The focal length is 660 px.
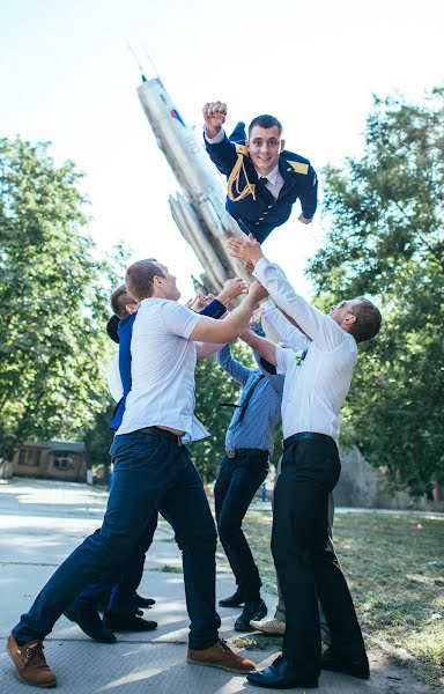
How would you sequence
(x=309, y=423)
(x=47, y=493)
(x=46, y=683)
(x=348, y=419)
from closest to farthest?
(x=46, y=683) → (x=309, y=423) → (x=348, y=419) → (x=47, y=493)

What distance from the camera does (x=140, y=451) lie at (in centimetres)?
331

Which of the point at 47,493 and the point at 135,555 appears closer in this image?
the point at 135,555

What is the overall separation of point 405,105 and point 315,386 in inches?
658

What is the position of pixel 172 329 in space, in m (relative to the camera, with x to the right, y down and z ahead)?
(-0.26, -0.10, 3.50)

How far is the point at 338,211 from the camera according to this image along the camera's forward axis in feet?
60.7

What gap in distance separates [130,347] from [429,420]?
41.8 ft

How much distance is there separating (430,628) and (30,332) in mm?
18093

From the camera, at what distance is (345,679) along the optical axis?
335 centimetres

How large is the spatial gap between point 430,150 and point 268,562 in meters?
13.2

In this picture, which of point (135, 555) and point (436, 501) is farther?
point (436, 501)

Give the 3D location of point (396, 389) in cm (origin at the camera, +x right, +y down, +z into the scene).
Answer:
(432, 105, 1628)

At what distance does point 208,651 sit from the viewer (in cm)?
335

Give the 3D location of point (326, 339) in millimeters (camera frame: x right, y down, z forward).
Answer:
(572, -41, 3580)

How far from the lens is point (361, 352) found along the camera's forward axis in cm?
1716

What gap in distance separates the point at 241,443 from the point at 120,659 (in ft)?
6.23

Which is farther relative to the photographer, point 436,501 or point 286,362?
point 436,501

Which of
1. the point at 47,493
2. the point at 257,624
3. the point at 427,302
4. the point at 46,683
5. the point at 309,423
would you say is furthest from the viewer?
the point at 47,493

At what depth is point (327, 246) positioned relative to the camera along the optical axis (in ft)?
62.4

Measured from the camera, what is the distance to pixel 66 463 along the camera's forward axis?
58.9 meters

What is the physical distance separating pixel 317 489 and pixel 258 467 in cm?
149

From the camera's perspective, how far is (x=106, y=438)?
44.5 m

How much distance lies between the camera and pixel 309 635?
3.20 m
